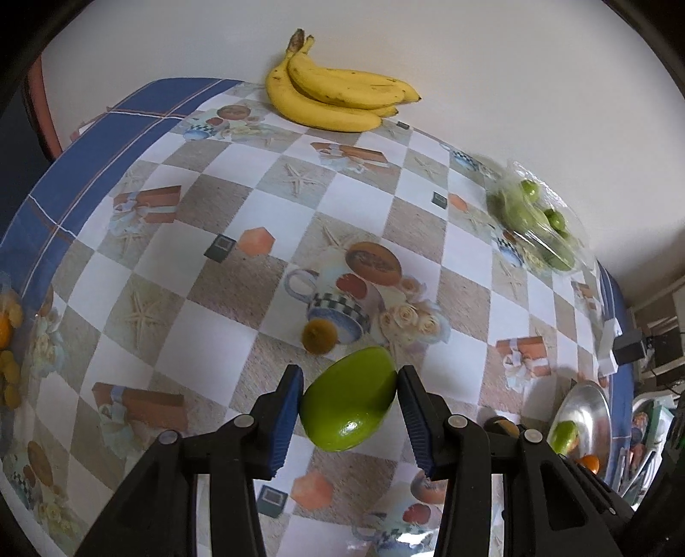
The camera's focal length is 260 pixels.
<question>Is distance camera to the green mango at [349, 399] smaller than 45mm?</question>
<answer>No</answer>
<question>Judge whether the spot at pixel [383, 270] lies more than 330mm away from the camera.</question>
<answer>No</answer>
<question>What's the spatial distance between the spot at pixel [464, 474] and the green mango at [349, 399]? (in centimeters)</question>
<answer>5.7cm</answer>
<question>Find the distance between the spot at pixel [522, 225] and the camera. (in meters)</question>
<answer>0.282m</answer>
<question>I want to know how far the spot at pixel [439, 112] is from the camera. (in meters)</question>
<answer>0.317m</answer>
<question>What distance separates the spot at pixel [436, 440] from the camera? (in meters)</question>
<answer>0.071m</answer>
